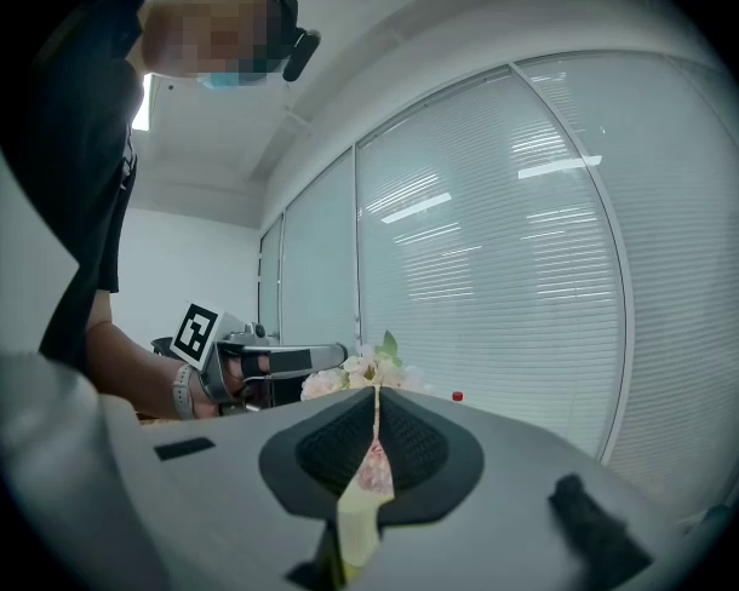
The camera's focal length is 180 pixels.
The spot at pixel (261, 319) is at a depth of 2.249 m.
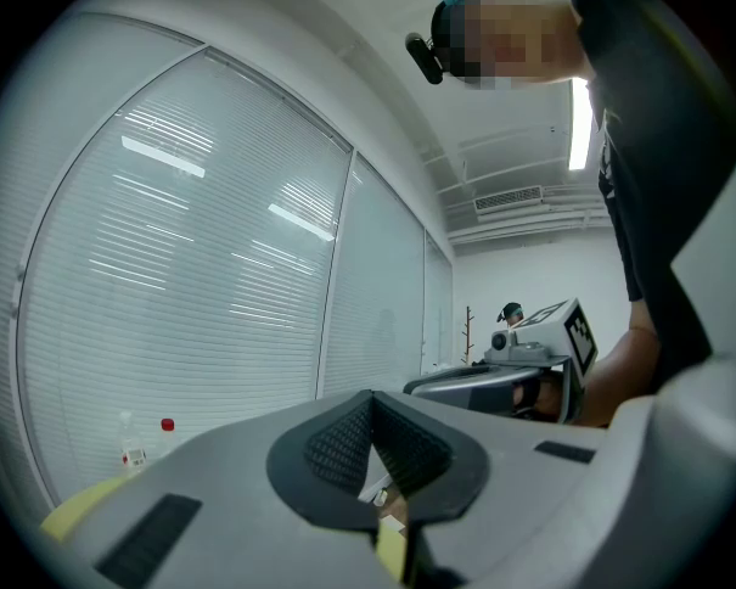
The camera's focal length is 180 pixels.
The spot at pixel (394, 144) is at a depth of 1.553 m.
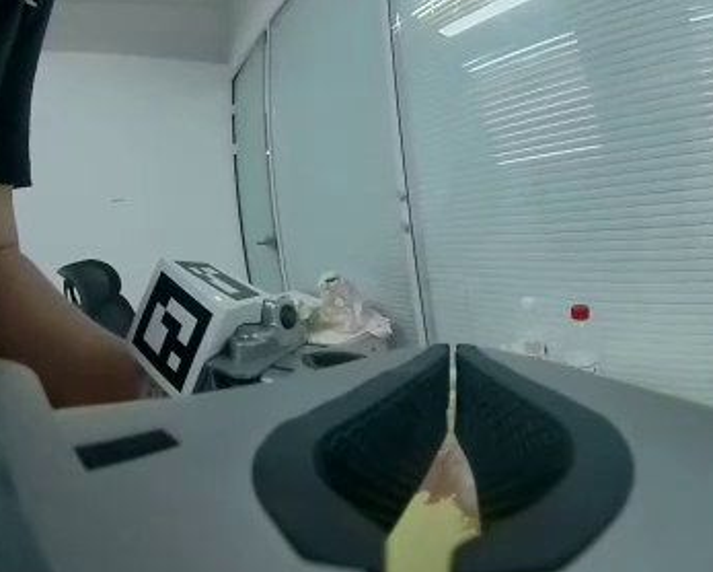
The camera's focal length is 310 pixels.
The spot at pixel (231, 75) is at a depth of 2.298 m.
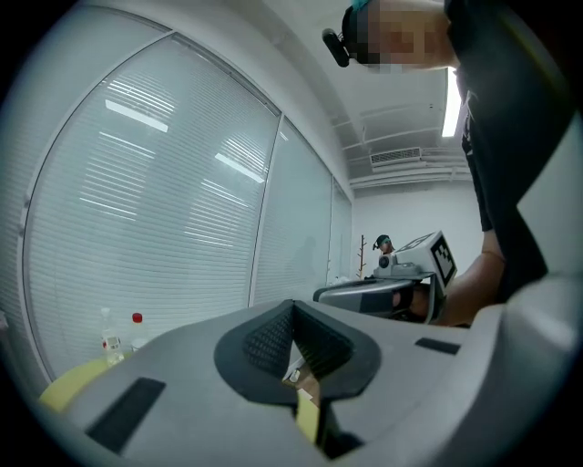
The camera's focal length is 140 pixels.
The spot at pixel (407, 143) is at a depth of 1.866 m.
